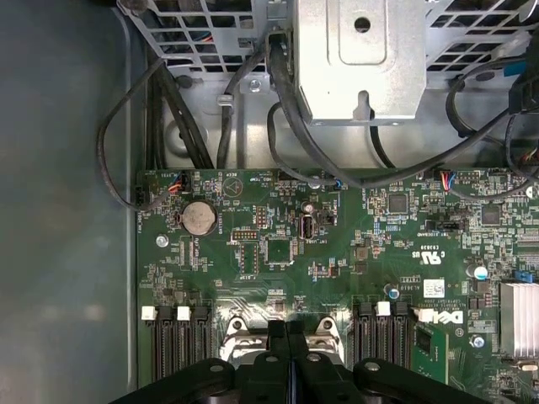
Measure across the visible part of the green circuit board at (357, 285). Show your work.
Physical size ≈ 22.5 cm
Endpoints: (137, 282), (498, 287)
Size in the image = √((498 - 137)² + (287 - 282)²) = 361 px
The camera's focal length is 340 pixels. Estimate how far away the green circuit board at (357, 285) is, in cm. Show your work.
Distance = focal length × physical size / size in the image = 340 × 22.5 / 361 = 21.2 cm
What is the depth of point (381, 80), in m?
0.125
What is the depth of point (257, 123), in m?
0.222
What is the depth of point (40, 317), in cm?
12.3
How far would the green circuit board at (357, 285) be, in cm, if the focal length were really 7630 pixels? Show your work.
Distance = focal length × physical size / size in the image = 7630 × 22.5 / 361 = 475.6 cm
